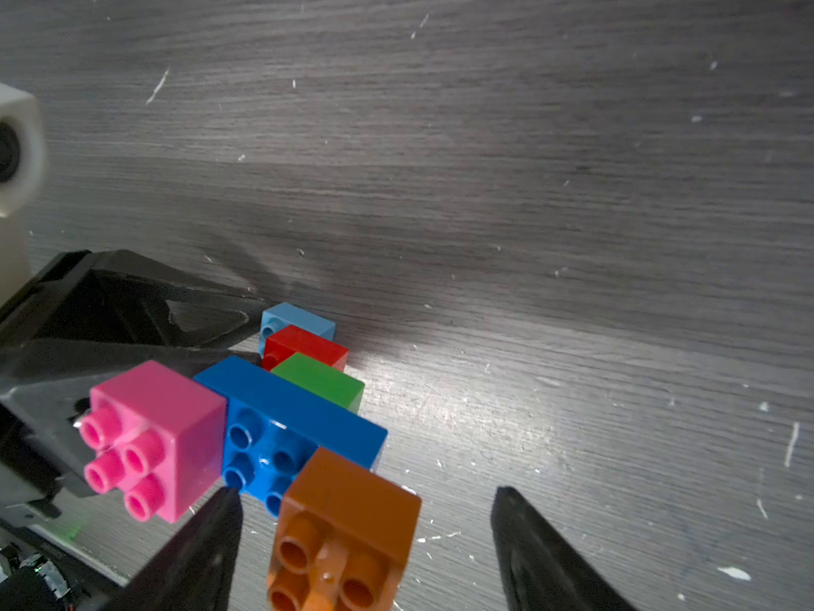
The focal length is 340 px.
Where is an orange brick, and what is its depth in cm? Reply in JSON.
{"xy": [346, 525], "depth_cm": 7.9}
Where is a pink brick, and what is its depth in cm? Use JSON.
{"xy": [152, 427], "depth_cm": 9.0}
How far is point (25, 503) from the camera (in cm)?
12.4
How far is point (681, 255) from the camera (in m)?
0.120
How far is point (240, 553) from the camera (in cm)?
24.9
